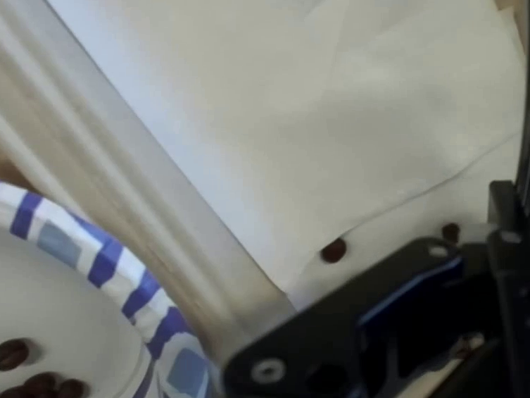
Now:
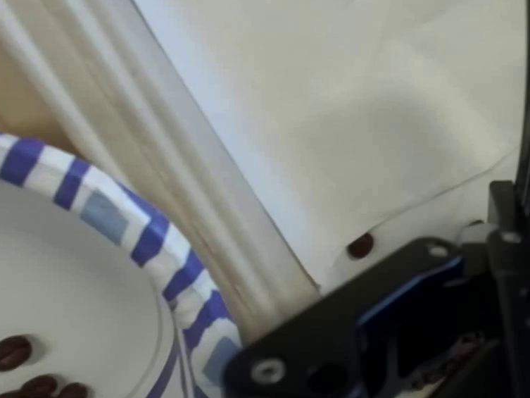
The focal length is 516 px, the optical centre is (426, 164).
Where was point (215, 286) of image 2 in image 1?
[172, 303]
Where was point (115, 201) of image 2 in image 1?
[67, 230]
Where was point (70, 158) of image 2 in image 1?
[22, 193]
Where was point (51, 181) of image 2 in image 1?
[6, 215]
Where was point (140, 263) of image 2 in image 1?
[97, 285]
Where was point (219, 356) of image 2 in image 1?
[172, 367]
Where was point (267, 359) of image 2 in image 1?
on the gripper
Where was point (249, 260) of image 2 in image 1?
[212, 276]
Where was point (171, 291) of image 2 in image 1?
[129, 310]
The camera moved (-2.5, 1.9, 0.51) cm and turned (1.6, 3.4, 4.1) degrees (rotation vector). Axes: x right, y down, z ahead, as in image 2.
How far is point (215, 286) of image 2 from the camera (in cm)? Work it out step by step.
Same point in image 1: (172, 303)
Lens distortion: small
With the camera's turn undone = (172, 303) rotated by (-1.6, -3.4, -4.1) degrees = (142, 343)
Parallax in x = 142 - 215 = -73 px
Pixels from centre = 142 - 426 = -284 px
Depth = (focal length * move right - pixels from centre * move ahead) / parallax = (516 * (-2.5) - (-284) * 0.51) / (-73) = (-1290 - (-144.84)) / (-73) = -1145.16 / (-73) = 15.7 cm
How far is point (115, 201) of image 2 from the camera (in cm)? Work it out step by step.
Same point in image 1: (67, 230)
Lens distortion: small
With the camera's turn undone = (67, 230) rotated by (-1.6, -3.4, -4.1) degrees = (24, 276)
Parallax in x = 24 - 115 = -91 px
Pixels from centre = 24 - 426 = -402 px
Depth = (focal length * move right - pixels from centre * move ahead) / parallax = (516 * (-2.5) - (-402) * 0.51) / (-91) = (-1290 - (-205.02)) / (-91) = -1084.98 / (-91) = 11.9 cm
